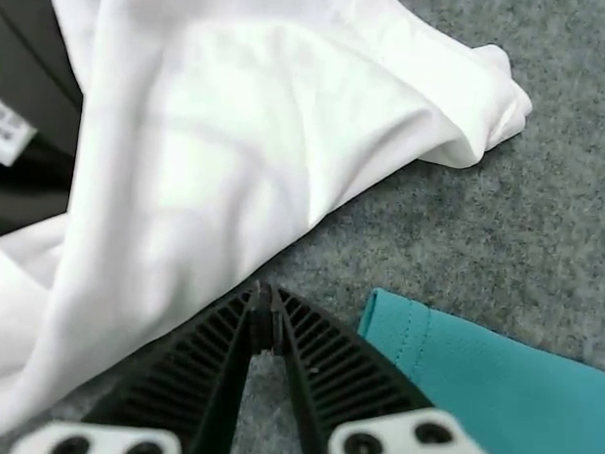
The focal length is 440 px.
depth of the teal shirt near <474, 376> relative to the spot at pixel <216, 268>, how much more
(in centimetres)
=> 2.6
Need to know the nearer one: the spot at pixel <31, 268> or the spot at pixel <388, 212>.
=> spot at pixel <31, 268>
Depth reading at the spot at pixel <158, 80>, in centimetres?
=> 11.6
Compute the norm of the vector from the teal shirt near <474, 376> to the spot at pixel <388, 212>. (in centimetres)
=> 6.3
